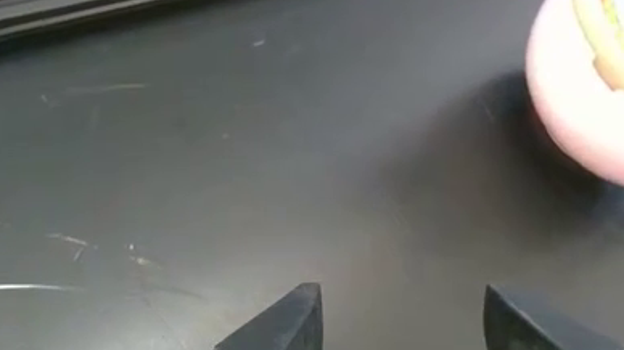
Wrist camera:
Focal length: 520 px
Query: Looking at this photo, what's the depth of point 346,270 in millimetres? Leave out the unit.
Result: 288
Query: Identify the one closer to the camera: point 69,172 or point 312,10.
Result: point 69,172
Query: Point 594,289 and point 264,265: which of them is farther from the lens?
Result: point 594,289
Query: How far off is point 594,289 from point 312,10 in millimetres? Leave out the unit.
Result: 278
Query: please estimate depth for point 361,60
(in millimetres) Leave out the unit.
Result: 374
